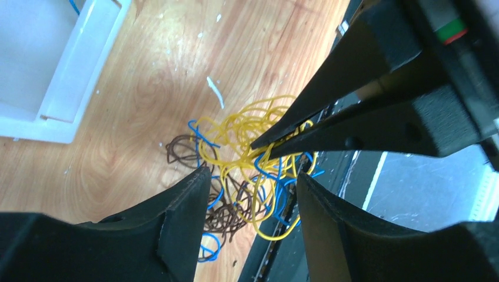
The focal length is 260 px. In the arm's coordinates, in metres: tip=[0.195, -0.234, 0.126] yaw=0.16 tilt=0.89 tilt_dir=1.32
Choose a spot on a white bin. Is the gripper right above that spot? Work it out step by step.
White bin: at (56, 43)
Going straight down, the gripper lands at: (203, 153)
Gap right in the image ≈ -0.115 m
Gap up in the image ≈ 0.086 m
Image right, in the arm's axes = (cos(yaw), sin(yaw)) = (cos(0.16), sin(0.16)) = (0.987, 0.159)
Image up, in the arm's axes = (-sin(yaw), cos(yaw)) = (-0.159, 0.987)
Move = gap right × image right + gap up × image up = -0.115 × (0.987, 0.159) + 0.086 × (-0.159, 0.987) = (-0.127, 0.067) m
Target = tip + move = (0.195, -0.234) + (-0.127, 0.067) = (0.068, -0.167) m
Length of the move = √((-0.127)² + 0.067²) = 0.144 m
Lined up (within 0.02 m)? 0.144 ≥ 0.02, so no
